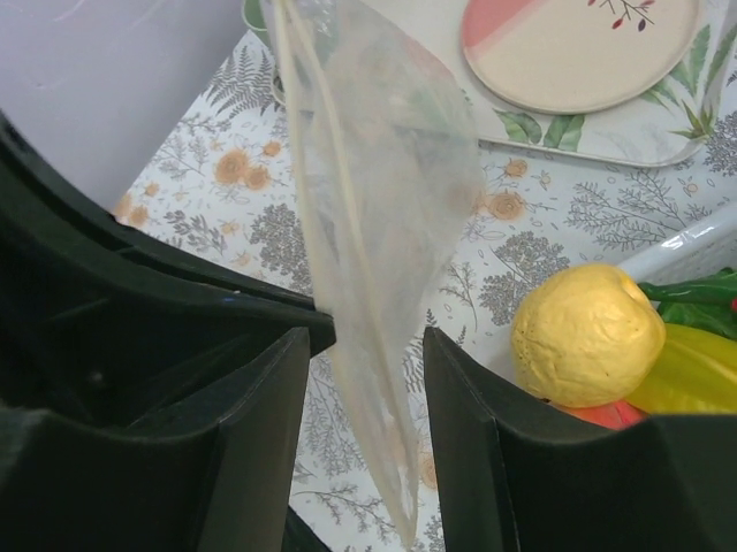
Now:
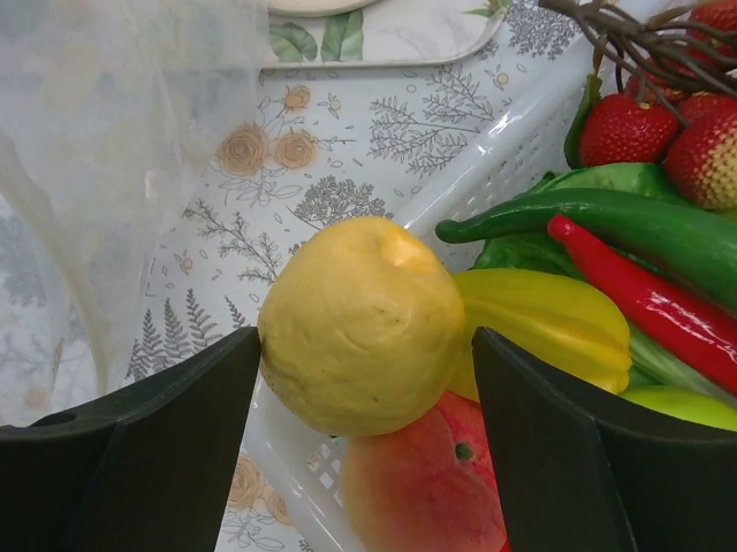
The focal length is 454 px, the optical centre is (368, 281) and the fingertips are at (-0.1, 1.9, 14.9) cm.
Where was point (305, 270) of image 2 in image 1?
[575, 286]
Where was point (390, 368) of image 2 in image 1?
[624, 357]
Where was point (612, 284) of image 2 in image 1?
out of view
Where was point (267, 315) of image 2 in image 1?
[541, 309]
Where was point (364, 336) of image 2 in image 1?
[614, 333]
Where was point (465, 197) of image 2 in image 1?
[660, 270]
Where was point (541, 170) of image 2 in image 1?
[720, 265]
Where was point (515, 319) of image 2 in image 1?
[698, 358]
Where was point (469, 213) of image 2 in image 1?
[658, 282]
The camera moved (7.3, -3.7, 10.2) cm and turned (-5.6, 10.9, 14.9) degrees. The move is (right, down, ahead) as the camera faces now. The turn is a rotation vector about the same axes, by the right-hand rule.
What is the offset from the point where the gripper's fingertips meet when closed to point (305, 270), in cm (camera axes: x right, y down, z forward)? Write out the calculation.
Same point in image 1: (575, 286)
Lens distortion: small
With the camera's turn undone = (575, 286) rotated by (5.6, -10.9, -14.9) degrees = (469, 203)
Parallax in x = 469 − 305 = 164 px
Pixels from centre = 469 − 368 = 101 px
Depth = (focal length × move right − pixels from centre × move ahead) / parallax = (454 × 7.3 − 101 × 10.2) / 164 = (3314.2 − 1030.2) / 164 = 2284 / 164 = 13.9 cm
Right of the camera = (x − centre x) × depth / focal length = (305 − 368) × 13.9 / 454 = -1.9 cm
Down from the camera = (y − centre y) × depth / focal length = (270 − 281) × 13.9 / 454 = -0.3 cm
Offset = (right, down, depth) − fingertips = (-1.9, -0.3, 13.9) − (-0.1, 1.9, 14.9) = (-1.8, -2.2, -1.0) cm
Would closing now pinch that exact spot? no
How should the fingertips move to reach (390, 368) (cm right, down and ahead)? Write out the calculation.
Same point in image 1: (624, 357)
Lens distortion: small
With the camera's turn undone = (624, 357) rotated by (5.6, -10.9, -14.9) degrees = (524, 256)
Parallax in x = 524 − 390 = 134 px
Pixels from centre = 524 − 368 = 156 px
Depth = (focal length × move right − pixels from centre × move ahead) / parallax = (454 × 7.3 − 156 × 10.2) / 134 = (3314.2 − 1591.2) / 134 = 1723 / 134 = 12.9 cm
Right of the camera = (x − centre x) × depth / focal length = (390 − 368) × 12.9 / 454 = 0.6 cm
Down from the camera = (y − centre y) × depth / focal length = (368 − 281) × 12.9 / 454 = 2.5 cm
Offset = (right, down, depth) − fingertips = (0.6, 2.5, 12.9) − (-0.1, 1.9, 14.9) = (0.7, 0.6, -2.0) cm
Would closing now pinch that exact spot? maybe
